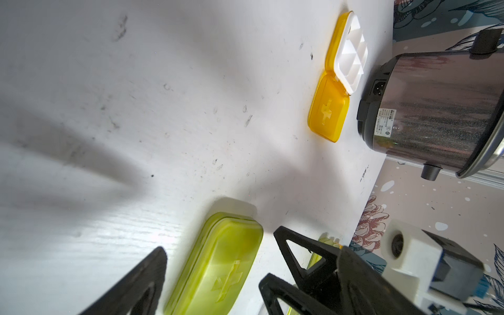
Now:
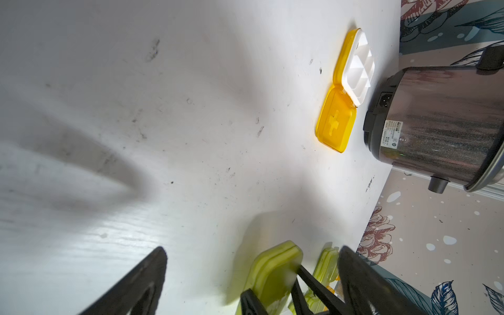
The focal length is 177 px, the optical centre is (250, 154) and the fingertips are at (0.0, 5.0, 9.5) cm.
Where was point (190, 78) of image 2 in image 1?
[166, 61]
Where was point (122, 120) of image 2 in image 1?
[88, 108]
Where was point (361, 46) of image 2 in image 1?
[353, 30]
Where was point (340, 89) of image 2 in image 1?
[332, 76]
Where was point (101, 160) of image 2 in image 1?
[66, 152]
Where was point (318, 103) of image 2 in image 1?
[310, 90]
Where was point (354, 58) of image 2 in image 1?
[346, 43]
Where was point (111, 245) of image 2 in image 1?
[86, 244]
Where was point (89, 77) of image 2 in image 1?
[43, 57]
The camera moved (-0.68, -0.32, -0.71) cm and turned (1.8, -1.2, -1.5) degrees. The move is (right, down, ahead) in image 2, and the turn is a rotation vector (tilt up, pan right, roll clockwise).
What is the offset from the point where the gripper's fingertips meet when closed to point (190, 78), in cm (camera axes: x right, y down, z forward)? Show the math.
Same point in image 1: (166, 61)
Lens distortion: small
With the camera's turn undone = (166, 61) rotated by (-1.8, 1.2, 1.5) degrees = (174, 67)
Disparity in x = 174 - 190 = -16 px
Pixels from centre = 174 - 250 = -76 px
Depth = (focal length * move right - pixels from centre * move ahead) / disparity = (177 * (-0.68) - (-76) * (-0.71)) / (-16) = (-120.36 - 53.96) / (-16) = -174.32 / (-16) = 10.9 cm
Right of the camera: about -3.7 cm
Down from the camera: about -4.3 cm
From the fingertips = (right, down, depth) - fingertips = (-3.7, -4.3, 10.9) - (0.0, 5.0, 9.5) = (-3.7, -9.3, 1.4) cm
Between the fingers? no
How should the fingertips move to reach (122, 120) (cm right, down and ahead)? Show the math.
Same point in image 1: (88, 108)
Lens distortion: small
With the camera's turn undone = (88, 108) rotated by (-1.8, 1.2, 1.5) degrees = (97, 111)
Disparity in x = 97 - 122 = -25 px
Pixels from centre = 97 - 250 = -153 px
Depth = (focal length * move right - pixels from centre * move ahead) / disparity = (177 * (-0.68) - (-153) * (-0.71)) / (-25) = (-120.36 - 108.63) / (-25) = -228.99 / (-25) = 9.2 cm
Right of the camera: about -6.7 cm
Down from the camera: about -1.6 cm
From the fingertips = (right, down, depth) - fingertips = (-6.7, -1.6, 9.2) - (0.0, 5.0, 9.5) = (-6.7, -6.6, -0.3) cm
Between the fingers? no
